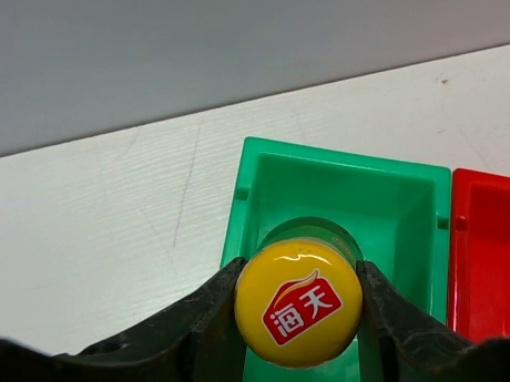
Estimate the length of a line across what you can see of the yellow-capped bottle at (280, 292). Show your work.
True size: about 3.1 cm
Edge pixels: (236, 292), (360, 292)
Size in the image = 360 - 236 = 124 px
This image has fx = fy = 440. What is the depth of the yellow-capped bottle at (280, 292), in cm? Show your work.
Depth = focal length * true size / size in the image = 440 * 3.1 / 124 = 11.0 cm
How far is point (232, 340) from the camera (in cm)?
11.0
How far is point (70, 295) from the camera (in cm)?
28.4
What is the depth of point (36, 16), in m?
0.22
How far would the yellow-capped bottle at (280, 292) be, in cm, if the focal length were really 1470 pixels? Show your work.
Depth = focal length * true size / size in the image = 1470 * 3.1 / 124 = 36.8 cm
